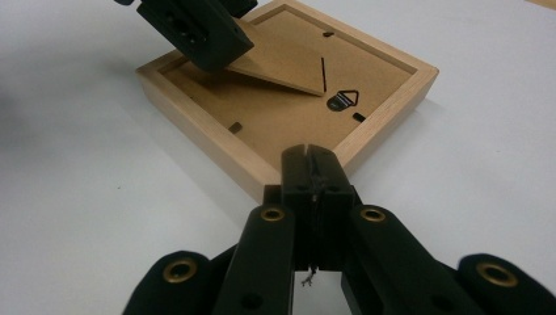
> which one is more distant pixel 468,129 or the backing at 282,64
Pixel 468,129.
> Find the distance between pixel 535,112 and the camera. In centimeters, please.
18.1 cm.
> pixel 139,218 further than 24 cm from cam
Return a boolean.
False
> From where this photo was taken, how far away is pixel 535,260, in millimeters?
127 mm.
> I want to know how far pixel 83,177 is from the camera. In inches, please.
5.9 in.
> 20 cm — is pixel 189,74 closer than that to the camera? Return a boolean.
True
